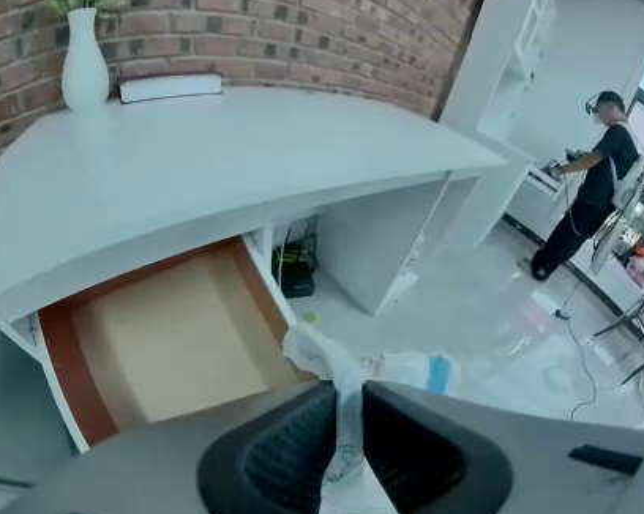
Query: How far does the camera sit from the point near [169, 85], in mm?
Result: 422
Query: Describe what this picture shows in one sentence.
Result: A gripper holds a piece of crumpled white plastic beside a white desk with an open, empty drawer, while a person in dark clothes stands in the background.
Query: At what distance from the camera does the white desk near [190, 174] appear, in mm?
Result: 228
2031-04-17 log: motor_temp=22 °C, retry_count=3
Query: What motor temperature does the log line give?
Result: 22 °C
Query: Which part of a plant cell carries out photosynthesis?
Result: The chloroplast
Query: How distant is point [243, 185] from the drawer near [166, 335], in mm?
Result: 273
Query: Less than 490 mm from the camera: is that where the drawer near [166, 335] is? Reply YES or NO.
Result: YES.
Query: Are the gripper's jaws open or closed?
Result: Partly closed, gripping white plastic
